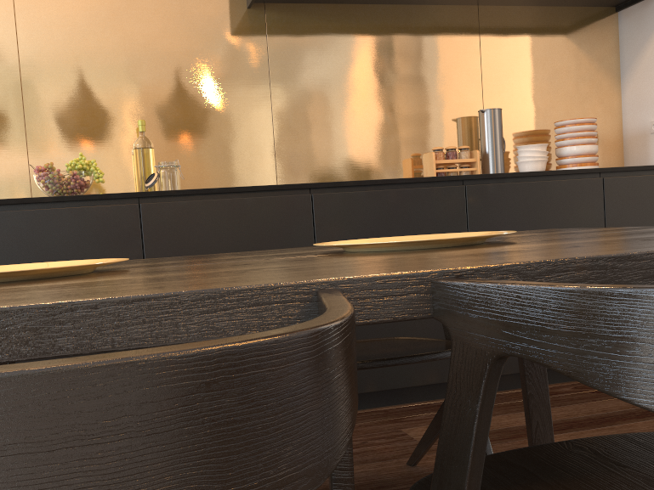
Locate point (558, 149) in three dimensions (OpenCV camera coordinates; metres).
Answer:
(1.12, -0.46, 3.67)

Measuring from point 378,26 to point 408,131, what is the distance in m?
0.51

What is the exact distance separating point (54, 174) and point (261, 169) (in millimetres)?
1035

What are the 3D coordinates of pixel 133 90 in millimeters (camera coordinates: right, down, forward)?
(-847, -678, 3319)

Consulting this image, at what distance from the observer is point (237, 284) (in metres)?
0.69

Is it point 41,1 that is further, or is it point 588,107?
point 588,107

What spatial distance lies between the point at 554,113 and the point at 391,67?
2.96ft

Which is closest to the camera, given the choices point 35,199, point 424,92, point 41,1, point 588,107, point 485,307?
point 485,307

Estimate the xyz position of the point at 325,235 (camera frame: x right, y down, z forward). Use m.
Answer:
(-0.01, -0.03, 2.83)

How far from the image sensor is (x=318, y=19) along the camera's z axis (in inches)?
140

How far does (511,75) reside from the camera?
3.82 meters

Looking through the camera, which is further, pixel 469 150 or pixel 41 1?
pixel 469 150

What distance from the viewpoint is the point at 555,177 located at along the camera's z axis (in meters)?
3.12

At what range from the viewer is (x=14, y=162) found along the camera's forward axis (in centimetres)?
319

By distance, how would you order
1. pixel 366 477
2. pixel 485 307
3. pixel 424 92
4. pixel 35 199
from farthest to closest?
1. pixel 424 92
2. pixel 35 199
3. pixel 366 477
4. pixel 485 307

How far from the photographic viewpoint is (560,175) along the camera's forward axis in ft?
10.3

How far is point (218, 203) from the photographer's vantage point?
2722 millimetres

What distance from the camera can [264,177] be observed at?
3.48 m

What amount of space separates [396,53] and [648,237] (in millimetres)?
2709

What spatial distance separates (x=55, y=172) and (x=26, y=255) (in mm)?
335

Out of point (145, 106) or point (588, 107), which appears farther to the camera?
point (588, 107)

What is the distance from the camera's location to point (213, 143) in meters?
3.42

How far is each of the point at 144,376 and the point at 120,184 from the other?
10.1 ft
